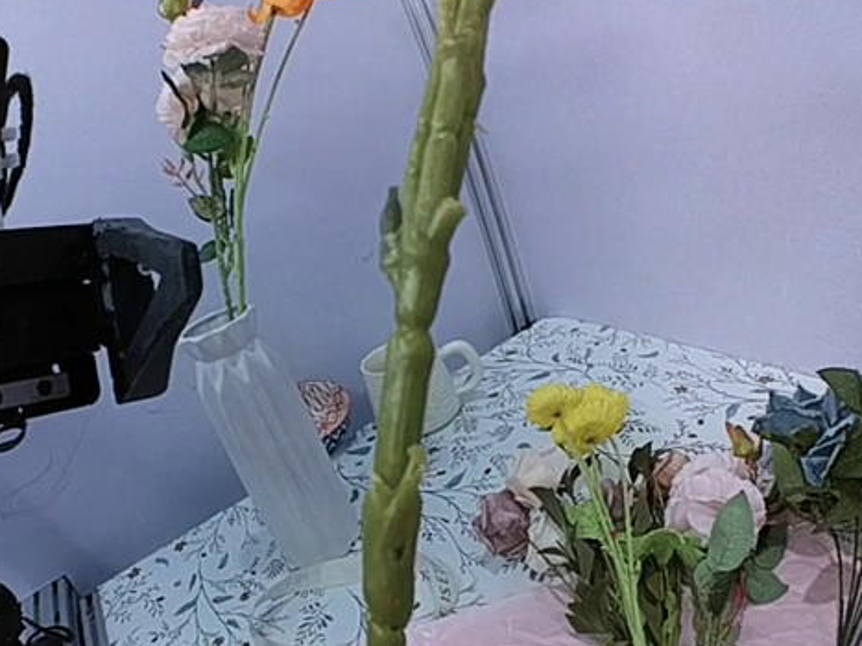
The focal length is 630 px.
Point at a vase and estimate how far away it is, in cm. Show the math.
Location: (268, 438)
Edge pixels: (231, 462), (313, 419)
Apparent size = √((313 − 231)² + (462 − 419)²) = 93 px
Actual size ≈ 7.8 cm
Distance = focal length × actual size ÷ apparent size = 630 × 7.8 ÷ 93 = 52.8 cm
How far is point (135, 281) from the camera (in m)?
0.202
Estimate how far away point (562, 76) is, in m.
0.610
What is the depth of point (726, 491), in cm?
37.1
